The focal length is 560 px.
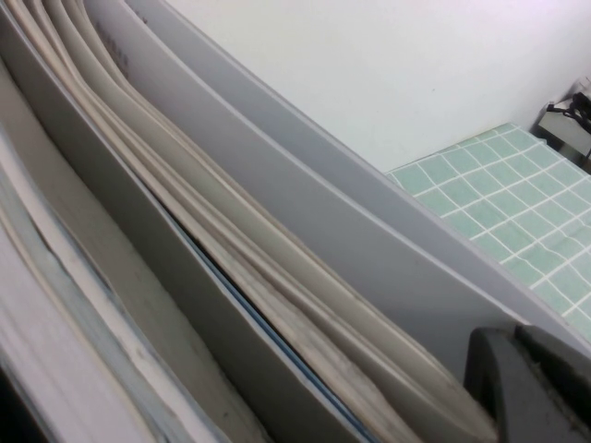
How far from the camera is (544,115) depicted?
1.053 meters

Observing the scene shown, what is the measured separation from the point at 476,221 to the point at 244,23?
1.429 ft

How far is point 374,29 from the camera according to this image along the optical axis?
1.680ft

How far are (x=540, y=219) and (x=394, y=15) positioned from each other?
388 mm

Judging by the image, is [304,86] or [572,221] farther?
[572,221]

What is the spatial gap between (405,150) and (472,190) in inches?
4.80

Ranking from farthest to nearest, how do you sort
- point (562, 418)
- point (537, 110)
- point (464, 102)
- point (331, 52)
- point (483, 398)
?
point (537, 110) > point (464, 102) > point (331, 52) > point (483, 398) > point (562, 418)

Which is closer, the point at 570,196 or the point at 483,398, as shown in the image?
the point at 483,398

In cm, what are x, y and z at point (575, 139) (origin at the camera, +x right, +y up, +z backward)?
(50.8, 15.9, -103.5)

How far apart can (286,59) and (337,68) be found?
70mm

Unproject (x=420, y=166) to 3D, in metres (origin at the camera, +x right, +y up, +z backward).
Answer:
(0.170, 0.083, -0.778)

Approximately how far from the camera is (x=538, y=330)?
111 mm

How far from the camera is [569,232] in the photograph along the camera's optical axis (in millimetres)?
759

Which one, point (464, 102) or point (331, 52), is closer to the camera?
point (331, 52)

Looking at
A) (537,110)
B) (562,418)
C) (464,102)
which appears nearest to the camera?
(562,418)

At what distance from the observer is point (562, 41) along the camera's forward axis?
0.845 meters

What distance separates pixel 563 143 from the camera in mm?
1052

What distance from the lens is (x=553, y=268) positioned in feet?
2.266

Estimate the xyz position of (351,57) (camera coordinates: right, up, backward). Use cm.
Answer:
(4.9, 15.5, -51.7)

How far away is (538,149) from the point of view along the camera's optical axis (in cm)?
91.3

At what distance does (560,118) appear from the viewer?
41.08 inches

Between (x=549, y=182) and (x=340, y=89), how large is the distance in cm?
45.8

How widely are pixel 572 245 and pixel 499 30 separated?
0.291 metres
